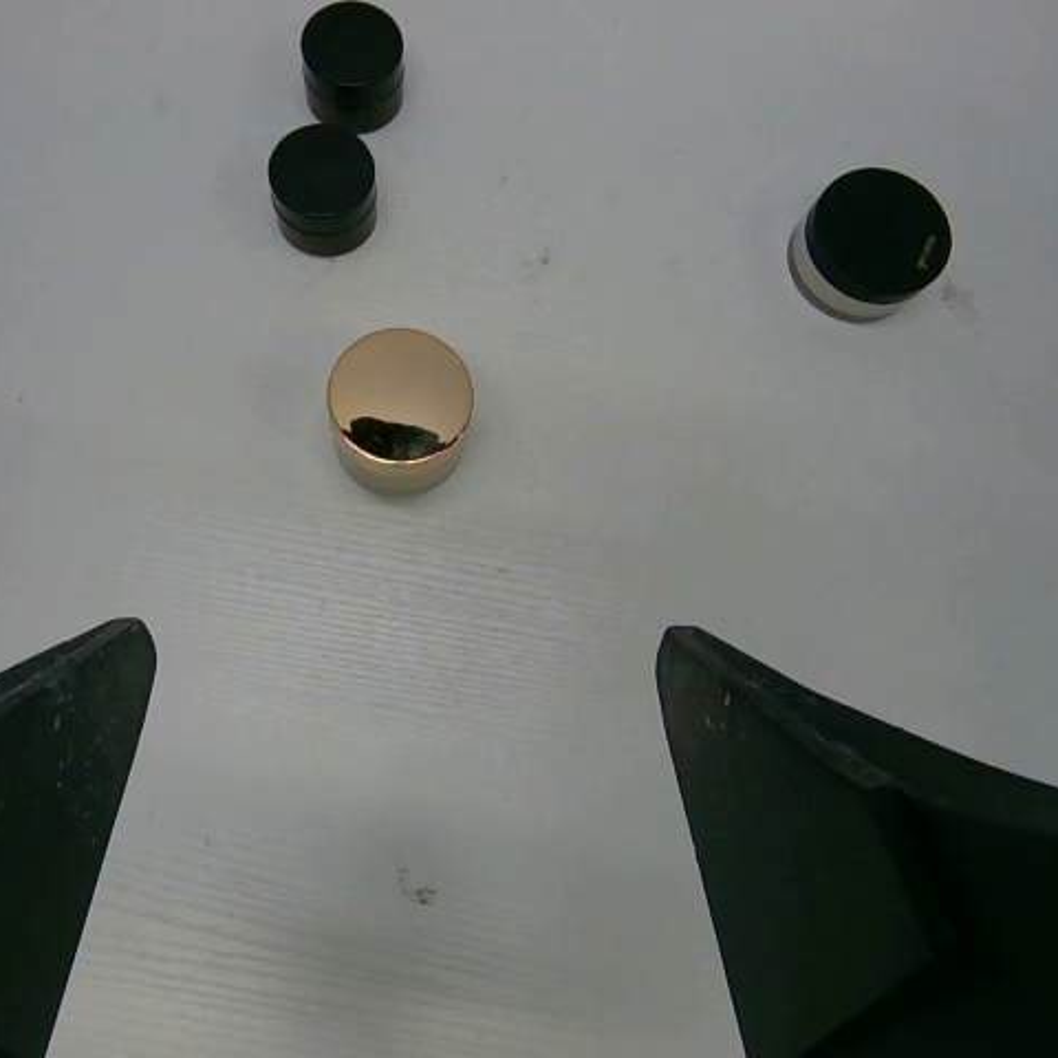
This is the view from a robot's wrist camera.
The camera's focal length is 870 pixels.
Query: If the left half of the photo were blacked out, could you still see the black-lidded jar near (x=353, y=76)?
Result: no
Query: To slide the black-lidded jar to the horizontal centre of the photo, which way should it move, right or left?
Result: right
